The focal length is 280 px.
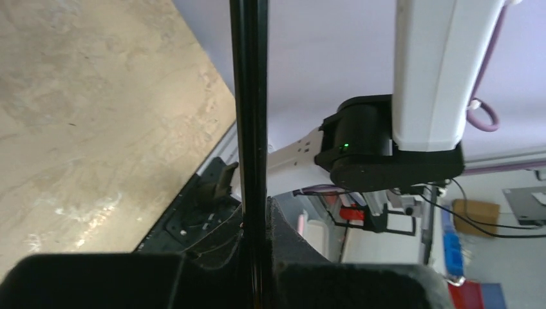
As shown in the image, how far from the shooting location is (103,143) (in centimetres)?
43.9

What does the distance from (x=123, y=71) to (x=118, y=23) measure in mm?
89

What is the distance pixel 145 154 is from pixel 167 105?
0.368 feet

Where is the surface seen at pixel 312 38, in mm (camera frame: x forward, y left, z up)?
(571, -73, 246)

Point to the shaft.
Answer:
(250, 96)

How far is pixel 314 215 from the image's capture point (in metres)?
0.942

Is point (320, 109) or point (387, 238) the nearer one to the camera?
point (320, 109)

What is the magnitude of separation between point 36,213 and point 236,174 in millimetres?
278

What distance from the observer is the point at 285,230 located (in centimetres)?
9.6

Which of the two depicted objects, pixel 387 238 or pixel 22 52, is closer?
pixel 22 52

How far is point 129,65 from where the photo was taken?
1.623 feet

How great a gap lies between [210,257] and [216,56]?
0.670 m

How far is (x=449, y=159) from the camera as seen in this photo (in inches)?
10.03

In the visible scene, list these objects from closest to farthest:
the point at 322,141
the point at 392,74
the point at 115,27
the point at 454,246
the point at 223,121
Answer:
the point at 322,141
the point at 115,27
the point at 392,74
the point at 223,121
the point at 454,246

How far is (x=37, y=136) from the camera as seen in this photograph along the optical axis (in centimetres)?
37.1

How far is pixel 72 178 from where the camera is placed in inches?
15.63

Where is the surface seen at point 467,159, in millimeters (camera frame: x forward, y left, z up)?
(621, -431, -7)

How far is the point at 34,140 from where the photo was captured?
36.9cm
